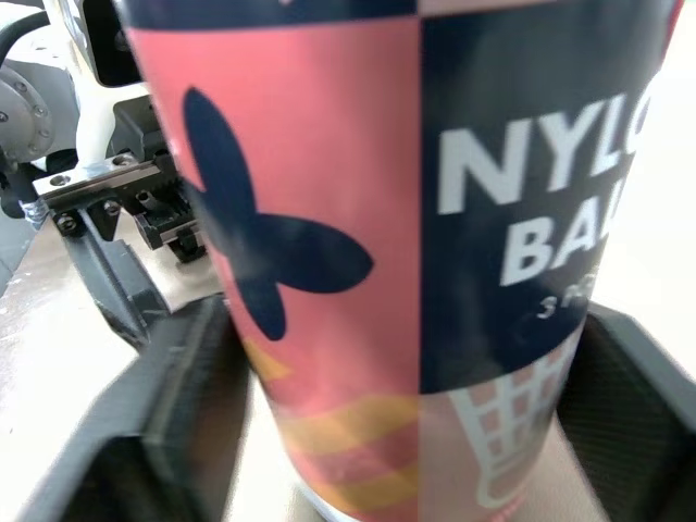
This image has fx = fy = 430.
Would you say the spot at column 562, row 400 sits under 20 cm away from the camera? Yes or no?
yes
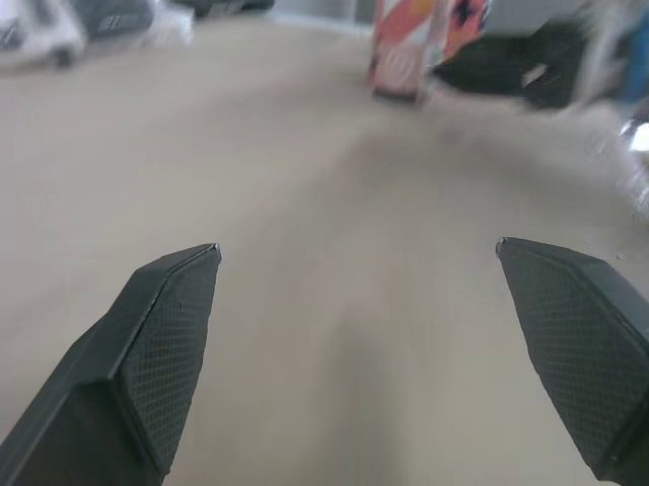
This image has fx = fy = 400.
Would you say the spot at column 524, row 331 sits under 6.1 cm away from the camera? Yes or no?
no
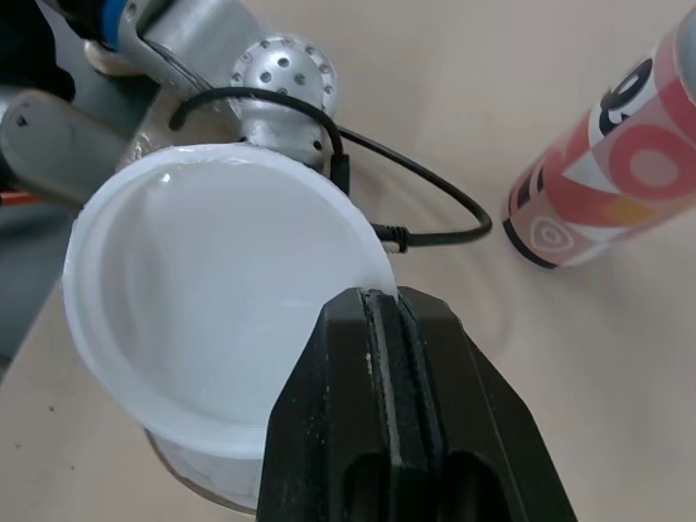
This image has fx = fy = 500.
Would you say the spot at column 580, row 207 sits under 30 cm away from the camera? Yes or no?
yes
